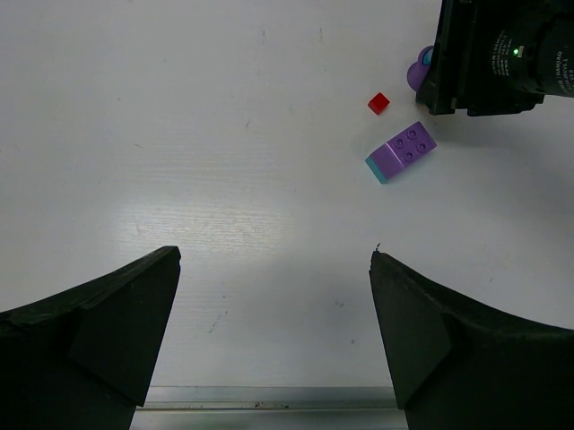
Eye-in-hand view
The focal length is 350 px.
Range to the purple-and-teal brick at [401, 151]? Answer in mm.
Approximately 340 millimetres.
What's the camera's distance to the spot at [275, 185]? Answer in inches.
Approximately 14.6 inches.
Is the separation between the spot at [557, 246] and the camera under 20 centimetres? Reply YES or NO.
NO.
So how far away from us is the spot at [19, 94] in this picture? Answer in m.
Approximately 0.370 metres.
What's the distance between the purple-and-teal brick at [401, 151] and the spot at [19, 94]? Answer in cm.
Approximately 40.2 centimetres.
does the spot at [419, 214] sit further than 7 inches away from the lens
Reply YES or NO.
YES.
